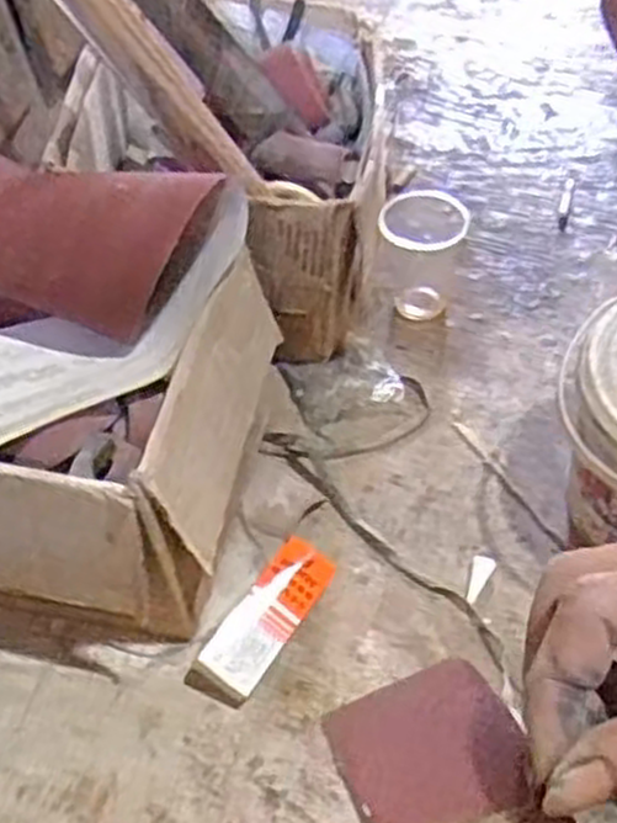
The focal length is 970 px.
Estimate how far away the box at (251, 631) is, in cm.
62.7
